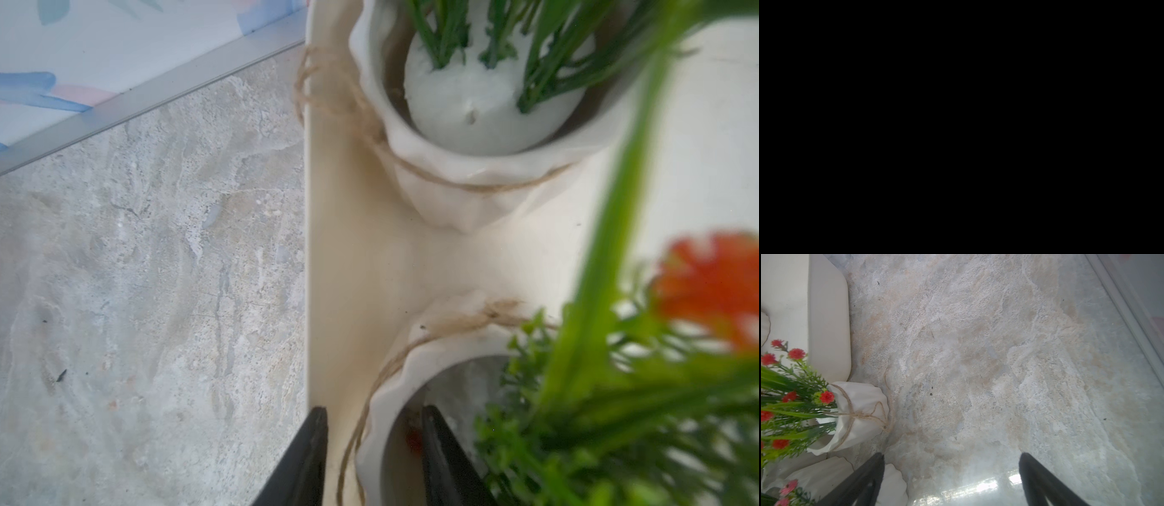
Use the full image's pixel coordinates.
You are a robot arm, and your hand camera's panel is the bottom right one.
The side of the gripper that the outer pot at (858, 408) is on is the left.
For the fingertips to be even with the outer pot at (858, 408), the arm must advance 10.2 cm.
